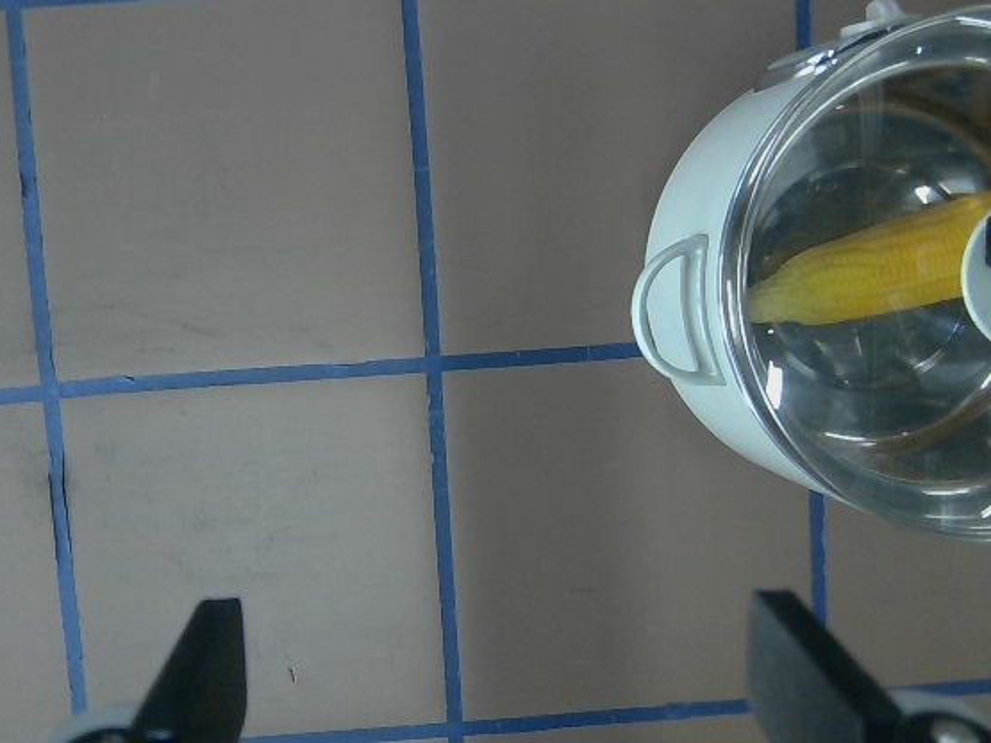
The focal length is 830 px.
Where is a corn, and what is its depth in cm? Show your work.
Position in the image: (902, 265)
Edges: (862, 231), (887, 313)
Span in the image = √((887 − 862)² + (313 − 231)²) = 86 px
Actual span ≈ 4.5 cm
Distance from the camera = focal length × actual span ÷ span in the image = 830 × 4.5 ÷ 86 = 43.4 cm
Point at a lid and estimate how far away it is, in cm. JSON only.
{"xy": [857, 345], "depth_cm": 47.0}
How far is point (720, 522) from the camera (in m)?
0.525
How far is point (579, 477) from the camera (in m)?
0.522
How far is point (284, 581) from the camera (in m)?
0.523
